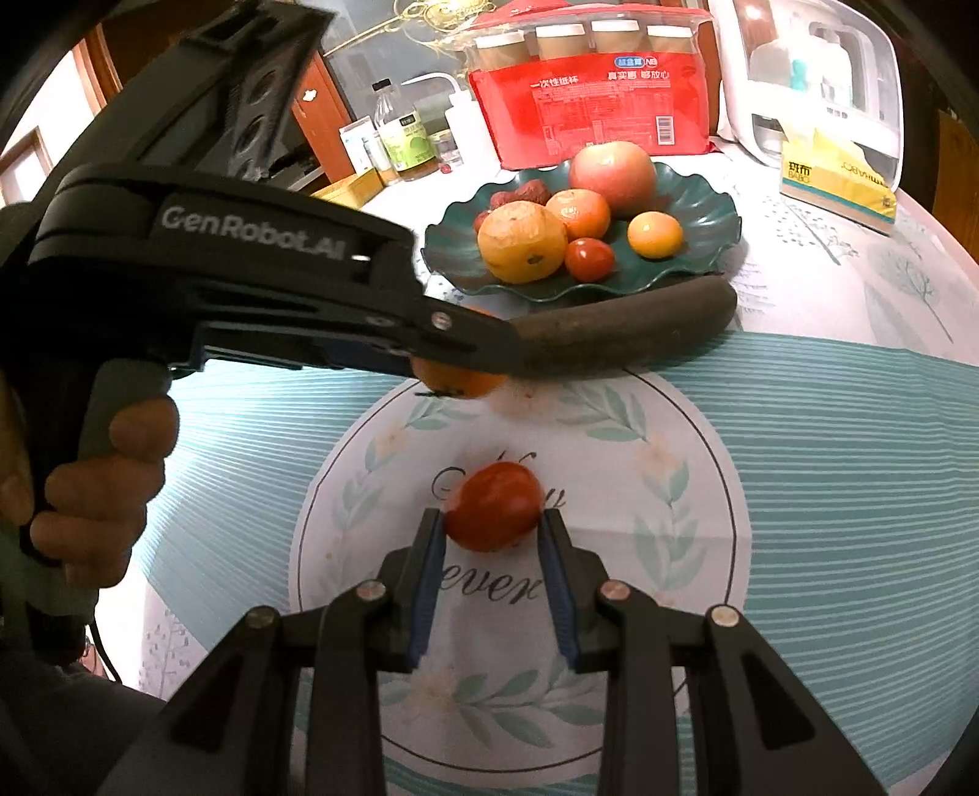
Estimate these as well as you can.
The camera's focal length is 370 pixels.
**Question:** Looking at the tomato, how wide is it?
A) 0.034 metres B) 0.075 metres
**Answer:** A)

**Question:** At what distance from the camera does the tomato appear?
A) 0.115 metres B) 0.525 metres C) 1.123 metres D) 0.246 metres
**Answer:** A)

